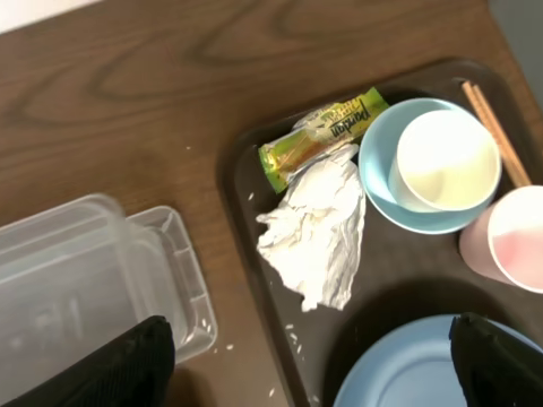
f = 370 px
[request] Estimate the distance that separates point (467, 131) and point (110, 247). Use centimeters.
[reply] 33.0 cm or so.
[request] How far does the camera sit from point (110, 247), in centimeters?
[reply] 36.4 cm or so.
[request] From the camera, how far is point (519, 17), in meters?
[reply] Point (519, 17) sits about 0.340 m away.
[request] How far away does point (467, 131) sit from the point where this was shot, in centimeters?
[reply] Roughly 26.3 cm from the viewpoint.
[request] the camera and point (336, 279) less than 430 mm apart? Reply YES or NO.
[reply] YES.
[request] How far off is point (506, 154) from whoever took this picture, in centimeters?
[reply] The depth is 33.7 cm.
